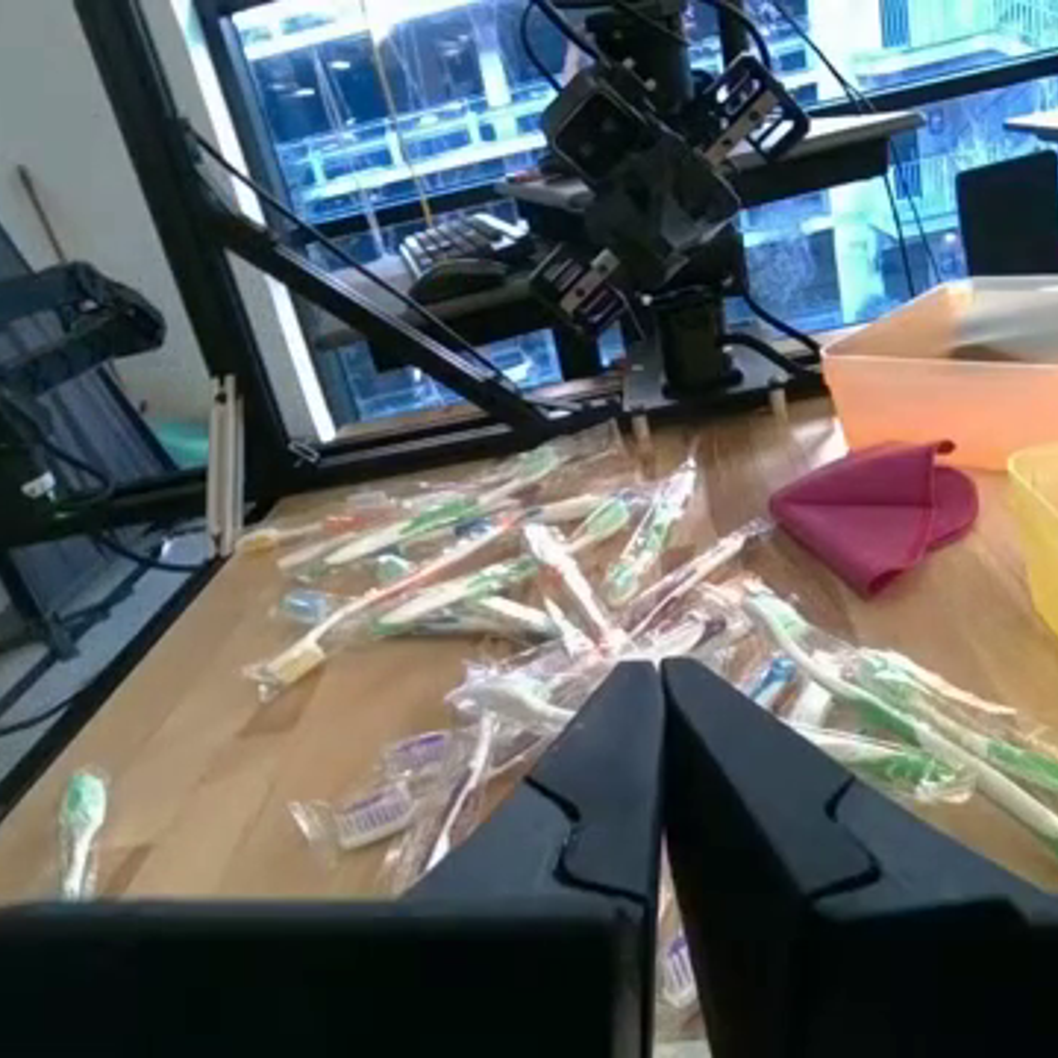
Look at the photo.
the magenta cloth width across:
9 cm
